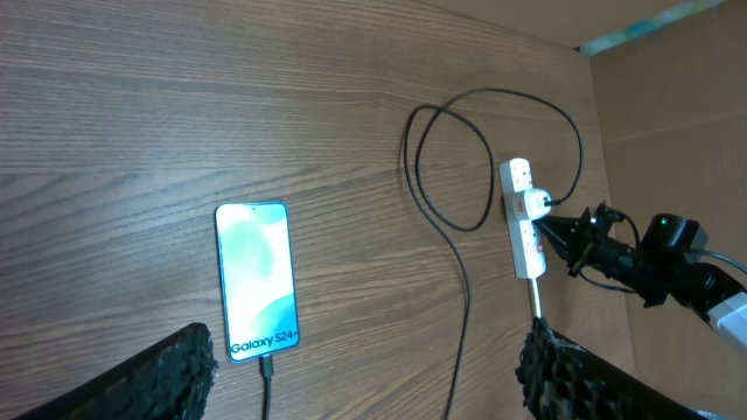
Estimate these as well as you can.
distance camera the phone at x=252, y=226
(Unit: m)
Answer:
In camera coordinates, the phone at x=252, y=226 has a depth of 0.398 m.
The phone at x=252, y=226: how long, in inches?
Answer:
The maximum extent of the phone at x=252, y=226 is roughly 6.2 in.
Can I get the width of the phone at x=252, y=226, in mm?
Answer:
Measured across, the phone at x=252, y=226 comes to 72 mm.
